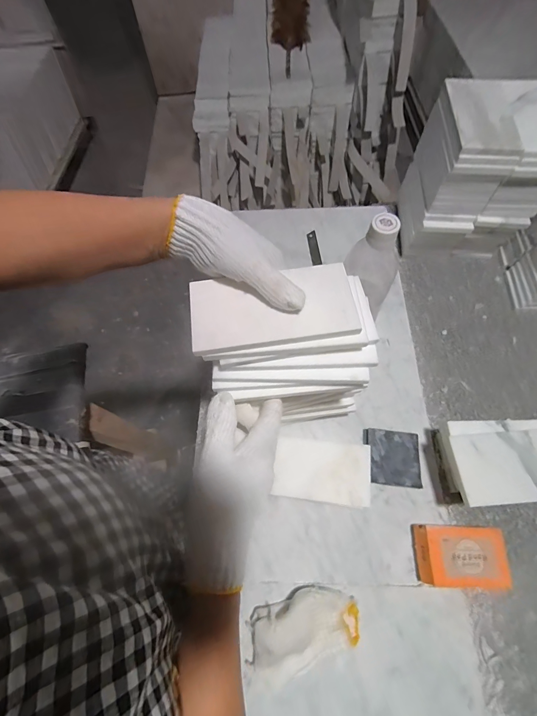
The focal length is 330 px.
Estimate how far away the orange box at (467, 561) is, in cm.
38.4
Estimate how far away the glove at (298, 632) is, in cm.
35.6
